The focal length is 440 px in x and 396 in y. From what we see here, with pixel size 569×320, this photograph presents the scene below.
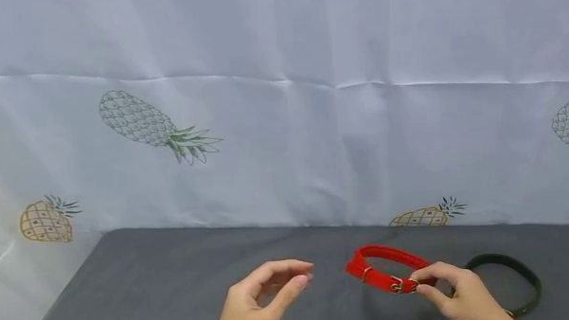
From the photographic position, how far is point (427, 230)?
68.7cm

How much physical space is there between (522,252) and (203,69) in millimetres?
537

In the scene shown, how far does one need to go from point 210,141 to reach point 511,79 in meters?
0.42

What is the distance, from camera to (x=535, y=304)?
1.685 feet

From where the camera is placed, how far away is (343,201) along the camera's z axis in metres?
0.67

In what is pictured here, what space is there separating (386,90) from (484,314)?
0.32 metres

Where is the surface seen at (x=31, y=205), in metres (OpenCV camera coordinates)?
(-0.393, 0.086, 0.796)

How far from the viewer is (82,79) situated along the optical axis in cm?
63.4

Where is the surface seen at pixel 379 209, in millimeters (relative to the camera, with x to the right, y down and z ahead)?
(149, 86, 681)

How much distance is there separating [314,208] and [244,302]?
12.16 inches

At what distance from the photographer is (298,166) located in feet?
2.11

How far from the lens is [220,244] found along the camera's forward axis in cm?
73.0

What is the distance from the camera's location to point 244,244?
0.72m

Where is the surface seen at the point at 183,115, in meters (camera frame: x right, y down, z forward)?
(-0.131, -0.064, 0.644)

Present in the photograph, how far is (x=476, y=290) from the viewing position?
1.331ft

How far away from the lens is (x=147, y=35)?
0.58 m
